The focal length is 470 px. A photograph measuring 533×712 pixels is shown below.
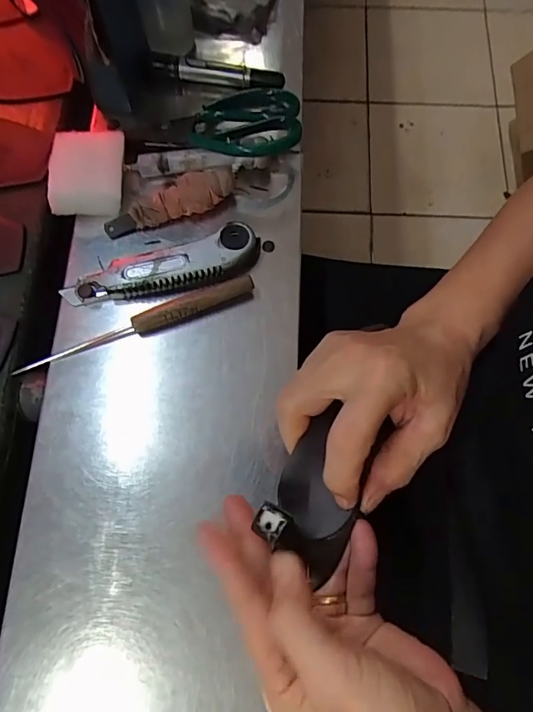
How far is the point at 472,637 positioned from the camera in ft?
1.074

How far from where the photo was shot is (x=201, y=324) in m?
0.387

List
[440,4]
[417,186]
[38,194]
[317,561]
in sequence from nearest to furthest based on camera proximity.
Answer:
[317,561] < [38,194] < [417,186] < [440,4]

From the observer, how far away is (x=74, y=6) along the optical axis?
347mm

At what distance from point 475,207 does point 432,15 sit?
0.913m

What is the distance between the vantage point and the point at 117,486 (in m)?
0.345

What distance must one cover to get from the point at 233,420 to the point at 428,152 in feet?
4.371

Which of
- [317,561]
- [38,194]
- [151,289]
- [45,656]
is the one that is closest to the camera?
[317,561]

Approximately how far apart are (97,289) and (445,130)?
4.477ft

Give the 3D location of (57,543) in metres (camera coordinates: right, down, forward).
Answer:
(-0.150, 0.134, 0.336)

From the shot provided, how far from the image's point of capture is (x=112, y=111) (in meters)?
0.447

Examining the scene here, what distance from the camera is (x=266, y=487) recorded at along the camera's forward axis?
34.9cm

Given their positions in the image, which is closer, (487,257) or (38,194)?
(487,257)

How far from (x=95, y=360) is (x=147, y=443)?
8.2cm

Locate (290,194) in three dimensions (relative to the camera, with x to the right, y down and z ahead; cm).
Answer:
(2.2, -15.0, 43.5)

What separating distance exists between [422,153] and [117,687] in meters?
1.479

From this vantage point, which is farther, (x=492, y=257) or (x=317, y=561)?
(x=492, y=257)

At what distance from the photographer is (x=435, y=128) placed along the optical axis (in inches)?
55.43

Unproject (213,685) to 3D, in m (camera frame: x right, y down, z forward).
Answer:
(-0.035, 0.216, 0.307)

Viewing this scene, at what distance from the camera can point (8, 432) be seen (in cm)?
37.8

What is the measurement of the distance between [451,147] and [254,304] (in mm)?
1294

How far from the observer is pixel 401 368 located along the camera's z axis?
24.2cm

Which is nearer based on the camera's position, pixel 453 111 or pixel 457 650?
pixel 457 650
